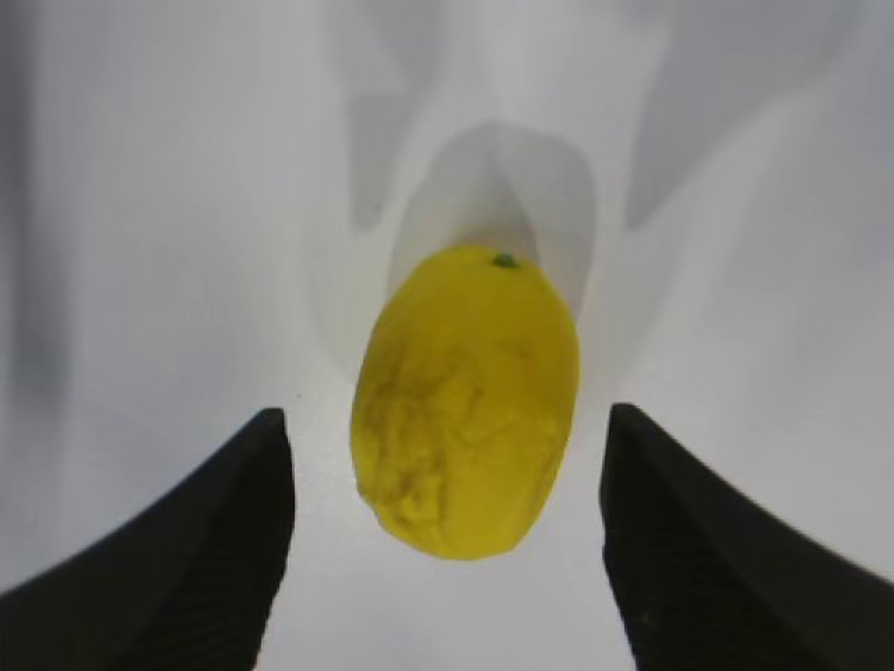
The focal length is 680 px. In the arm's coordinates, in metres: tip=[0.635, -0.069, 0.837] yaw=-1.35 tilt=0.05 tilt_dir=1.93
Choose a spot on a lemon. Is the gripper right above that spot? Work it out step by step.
Lemon: at (470, 407)
Where the gripper would land: (444, 428)
Error right in the image ≈ 0.004 m
Error up in the image ≈ 0.004 m
Image right, in the arm's axes = (cos(yaw), sin(yaw)) = (cos(-1.35), sin(-1.35)) = (0.219, -0.976)
Image up, in the arm's axes = (-sin(yaw), cos(yaw)) = (0.976, 0.219)
Move = error right × image right + error up × image up = 0.004 × (0.219, -0.976) + 0.004 × (0.976, 0.219) = (0.005, -0.003) m
New position = tip + move = (0.635, -0.069) + (0.005, -0.003) = (0.640, -0.072) m
Distance to move = √(0.005² + (-0.003)²) = 0.006 m
Lined up (within 0.02 m)? 0.006 < 0.02, so yes
